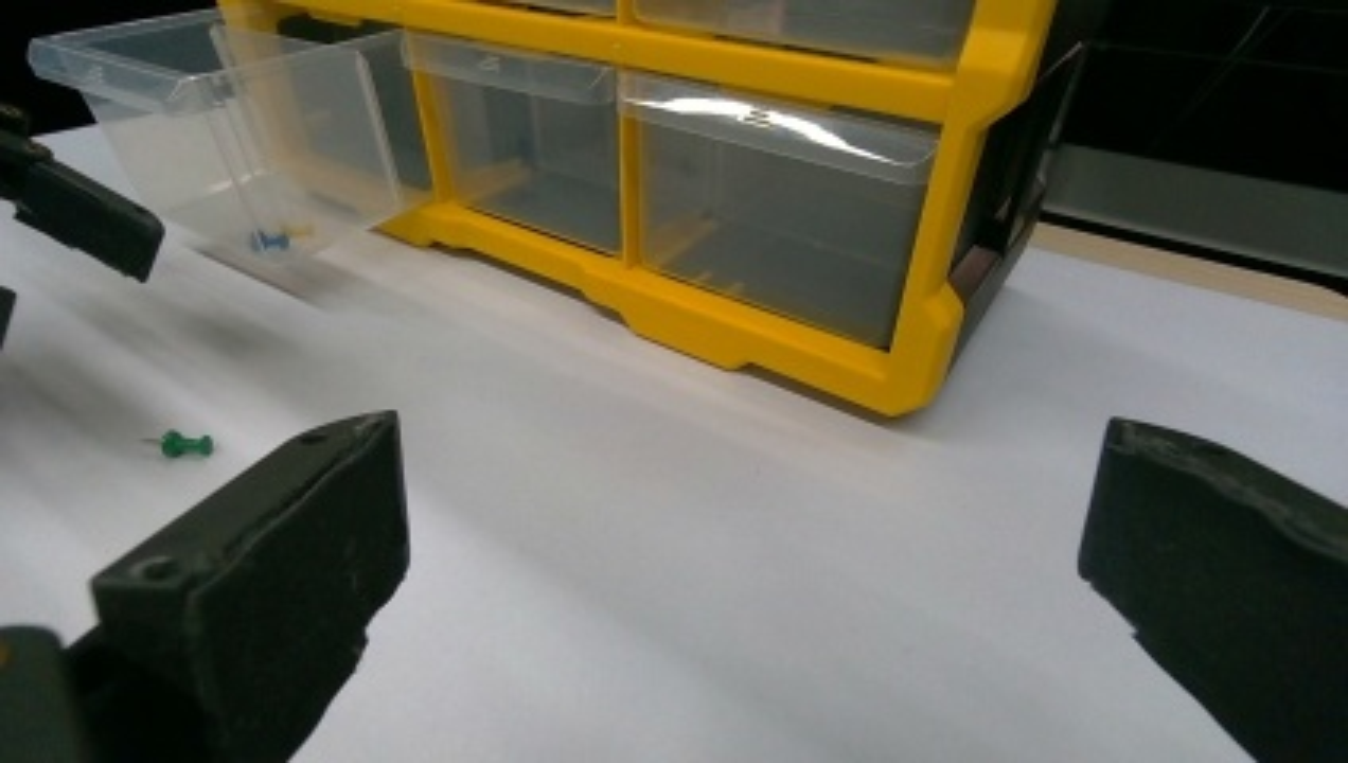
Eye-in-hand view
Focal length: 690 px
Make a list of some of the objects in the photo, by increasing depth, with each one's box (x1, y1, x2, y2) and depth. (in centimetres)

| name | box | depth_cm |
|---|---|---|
| yellow drawer organizer | [200, 0, 1090, 416] | 23.6 |
| green push pin | [159, 429, 213, 458] | 23.9 |

